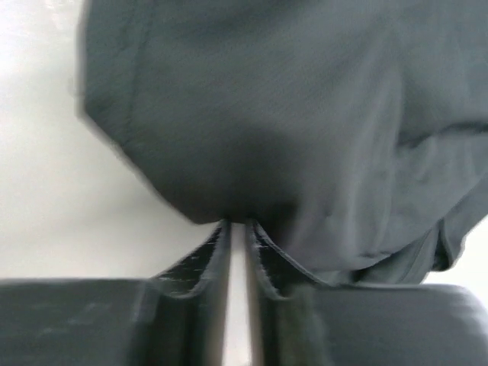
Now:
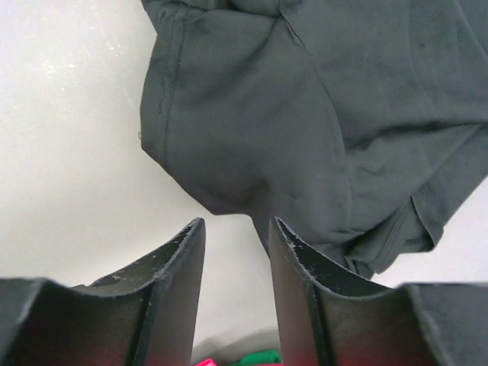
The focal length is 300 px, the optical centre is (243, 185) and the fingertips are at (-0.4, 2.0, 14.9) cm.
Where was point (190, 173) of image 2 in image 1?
[172, 166]
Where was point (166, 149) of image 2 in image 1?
[132, 121]
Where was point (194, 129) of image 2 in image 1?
[189, 88]
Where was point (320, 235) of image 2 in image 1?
[343, 262]
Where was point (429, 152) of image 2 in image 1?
[476, 158]
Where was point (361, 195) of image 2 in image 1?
[400, 209]
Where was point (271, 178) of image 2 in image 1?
[303, 181]
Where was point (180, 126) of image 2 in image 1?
[163, 79]
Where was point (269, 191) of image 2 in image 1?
[295, 201]
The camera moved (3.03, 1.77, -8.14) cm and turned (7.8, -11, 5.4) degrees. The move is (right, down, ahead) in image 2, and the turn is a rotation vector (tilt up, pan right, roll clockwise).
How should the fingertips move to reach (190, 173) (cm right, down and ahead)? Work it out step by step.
Match in image 1: (172, 166)
Lens distortion: small
With the camera's turn undone = (172, 166) rotated by (-7.8, 11, -5.4) degrees = (231, 211)
Disparity in x = 231 − 190 = 41 px
Pixels from centre = 231 − 243 = -12 px
Depth = (focal length × move right − pixels from centre × move ahead) ÷ disparity = (300 × 3.03 − (-12) × (-8.14)) ÷ 41 = (909 − 97.68) ÷ 41 = 811.32 ÷ 41 = 19.8 cm
Right of the camera = (x − centre x) × depth ÷ focal length = (190 − 243) × 19.8 ÷ 300 = -3.5 cm
Down from the camera = (y − centre y) × depth ÷ focal length = (173 − 185) × 19.8 ÷ 300 = -0.8 cm
From the fingertips = (right, down, depth) − fingertips = (-3.5, -0.8, 19.8) − (-0.4, 2.0, 14.9) = (-3.1, -2.8, 4.9) cm
Between the fingers? no
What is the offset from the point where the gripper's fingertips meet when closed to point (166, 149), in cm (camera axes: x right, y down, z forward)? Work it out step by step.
Match in image 1: (132, 121)
Lens distortion: small
With the camera's turn undone = (132, 121) rotated by (-7.8, 11, -5.4) degrees = (192, 172)
Disparity in x = 192 − 166 = 26 px
Pixels from centre = 192 − 243 = -51 px
Depth = (focal length × move right − pixels from centre × move ahead) ÷ disparity = (300 × 3.03 − (-51) × (-8.14)) ÷ 26 = (909 − 415.14) ÷ 26 = 493.86 ÷ 26 = 19.0 cm
Right of the camera = (x − centre x) × depth ÷ focal length = (166 − 243) × 19.0 ÷ 300 = -4.9 cm
Down from the camera = (y − centre y) × depth ÷ focal length = (149 − 185) × 19.0 ÷ 300 = -2.3 cm
From the fingertips = (right, down, depth) − fingertips = (-4.9, -2.3, 19.0) − (-0.4, 2.0, 14.9) = (-4.5, -4.3, 4.1) cm
Between the fingers? no
